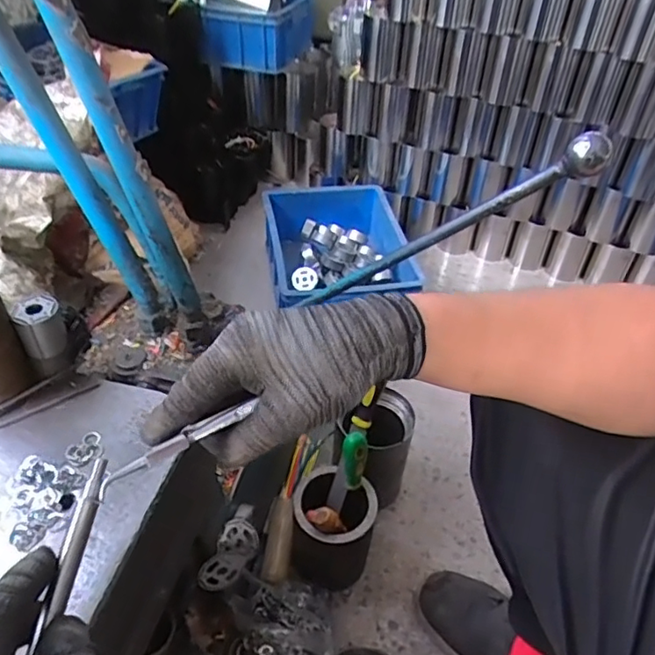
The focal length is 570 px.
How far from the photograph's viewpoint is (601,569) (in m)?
0.437

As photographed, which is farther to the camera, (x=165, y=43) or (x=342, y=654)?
(x=165, y=43)

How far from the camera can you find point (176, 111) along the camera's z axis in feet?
4.520

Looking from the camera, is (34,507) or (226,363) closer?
(226,363)

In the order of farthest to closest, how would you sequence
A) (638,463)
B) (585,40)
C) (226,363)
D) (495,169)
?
1. (495,169)
2. (585,40)
3. (638,463)
4. (226,363)

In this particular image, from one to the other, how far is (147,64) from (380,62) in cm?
51.4

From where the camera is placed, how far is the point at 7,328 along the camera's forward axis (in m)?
0.479

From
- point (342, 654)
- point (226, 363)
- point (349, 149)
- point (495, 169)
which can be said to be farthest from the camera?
point (349, 149)

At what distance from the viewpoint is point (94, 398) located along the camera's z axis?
1.662 ft

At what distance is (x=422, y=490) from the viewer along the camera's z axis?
947 millimetres

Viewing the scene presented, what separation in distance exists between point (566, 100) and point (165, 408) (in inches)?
43.91

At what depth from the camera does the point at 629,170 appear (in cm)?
116.0

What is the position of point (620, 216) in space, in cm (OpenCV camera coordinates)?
(63.3, -24.0, 123.0)

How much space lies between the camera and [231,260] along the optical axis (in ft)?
4.214

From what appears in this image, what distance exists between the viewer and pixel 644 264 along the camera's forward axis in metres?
1.270

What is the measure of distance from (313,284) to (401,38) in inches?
23.14

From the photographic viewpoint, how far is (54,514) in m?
0.423

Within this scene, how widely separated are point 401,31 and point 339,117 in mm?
239

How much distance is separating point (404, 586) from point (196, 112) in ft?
4.091

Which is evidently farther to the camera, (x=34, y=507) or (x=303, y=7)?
(x=303, y=7)

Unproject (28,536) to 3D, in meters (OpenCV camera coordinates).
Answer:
(-0.216, 0.150, 0.410)

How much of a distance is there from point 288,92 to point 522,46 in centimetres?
70.4

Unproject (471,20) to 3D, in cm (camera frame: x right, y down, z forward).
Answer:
(31.0, -66.2, 122.7)
